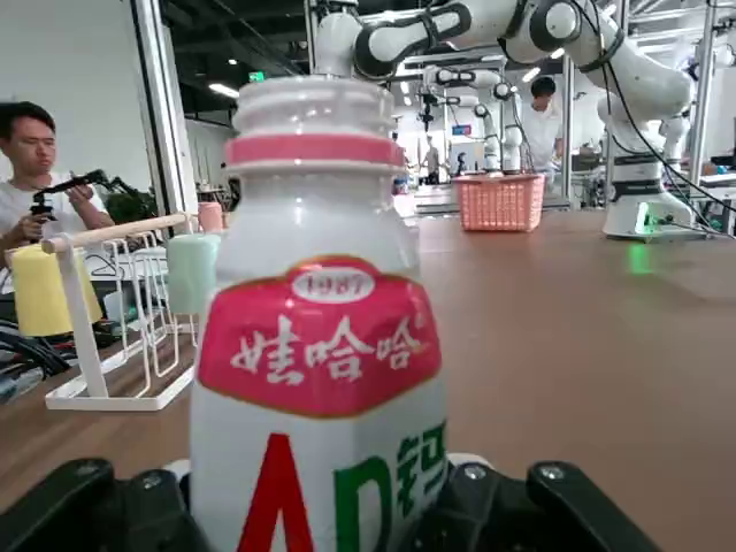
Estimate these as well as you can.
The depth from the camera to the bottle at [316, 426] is 8.2 centimeters.
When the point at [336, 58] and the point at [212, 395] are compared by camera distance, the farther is the point at [336, 58].
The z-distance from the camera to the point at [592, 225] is 138.2 centimeters.
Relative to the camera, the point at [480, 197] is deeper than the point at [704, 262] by 56.9 centimeters.
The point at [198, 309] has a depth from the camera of 49.9 centimeters.
